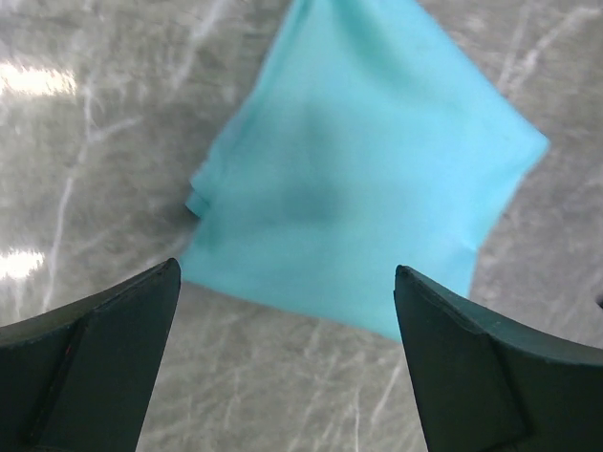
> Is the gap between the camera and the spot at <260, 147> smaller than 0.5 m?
yes
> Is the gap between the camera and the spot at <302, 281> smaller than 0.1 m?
no
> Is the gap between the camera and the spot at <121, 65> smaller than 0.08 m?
no
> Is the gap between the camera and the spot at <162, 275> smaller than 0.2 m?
yes
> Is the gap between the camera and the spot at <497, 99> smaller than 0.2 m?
no
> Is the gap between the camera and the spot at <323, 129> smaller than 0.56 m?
yes
